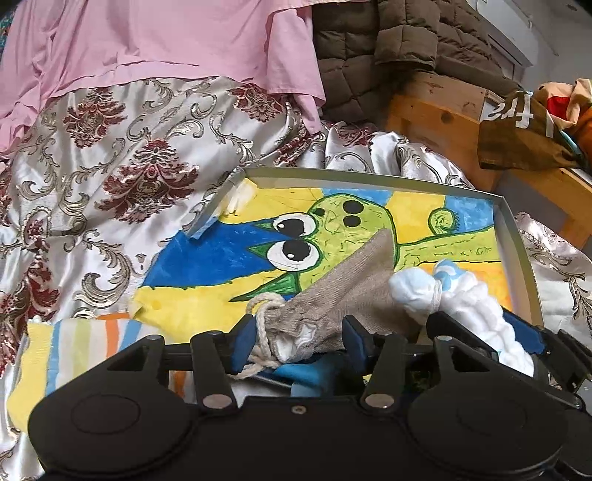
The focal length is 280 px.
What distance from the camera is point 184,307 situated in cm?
23.9

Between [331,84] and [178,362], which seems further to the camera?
[331,84]

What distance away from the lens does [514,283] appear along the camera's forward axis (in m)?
0.22

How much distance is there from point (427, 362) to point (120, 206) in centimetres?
42.7

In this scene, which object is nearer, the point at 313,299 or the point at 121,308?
the point at 313,299

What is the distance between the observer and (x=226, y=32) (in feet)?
2.06

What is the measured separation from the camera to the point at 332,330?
0.18 metres

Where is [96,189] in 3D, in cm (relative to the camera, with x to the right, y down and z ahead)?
(-31.2, -10.2, 33.3)

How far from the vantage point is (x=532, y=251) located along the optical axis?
9.47 inches

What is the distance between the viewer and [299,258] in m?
0.29

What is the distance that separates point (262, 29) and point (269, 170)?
0.63 meters

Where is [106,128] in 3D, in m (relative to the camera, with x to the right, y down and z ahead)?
(-0.368, -0.242, 0.391)

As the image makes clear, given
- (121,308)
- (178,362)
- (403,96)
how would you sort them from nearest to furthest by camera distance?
(178,362) → (121,308) → (403,96)

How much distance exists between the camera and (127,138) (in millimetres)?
395

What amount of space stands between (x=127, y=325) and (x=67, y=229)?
0.872ft

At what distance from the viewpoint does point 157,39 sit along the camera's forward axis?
1.786 feet

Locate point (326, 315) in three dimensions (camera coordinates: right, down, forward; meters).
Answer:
(0.019, 0.041, 0.187)

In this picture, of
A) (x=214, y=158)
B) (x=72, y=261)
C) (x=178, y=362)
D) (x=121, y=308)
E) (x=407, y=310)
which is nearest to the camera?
(x=178, y=362)

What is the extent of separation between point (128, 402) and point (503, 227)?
13.98 inches

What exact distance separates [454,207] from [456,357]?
267 millimetres

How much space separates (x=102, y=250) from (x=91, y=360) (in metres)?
0.21

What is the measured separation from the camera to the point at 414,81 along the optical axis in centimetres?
49.0

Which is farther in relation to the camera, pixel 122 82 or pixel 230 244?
pixel 122 82
